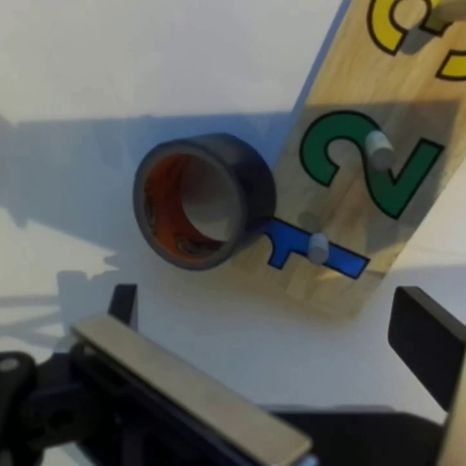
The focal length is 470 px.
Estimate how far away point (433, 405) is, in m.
0.20
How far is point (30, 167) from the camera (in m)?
0.21
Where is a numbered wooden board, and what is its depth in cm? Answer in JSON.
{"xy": [417, 76], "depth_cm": 14.6}
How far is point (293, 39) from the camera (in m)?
0.16
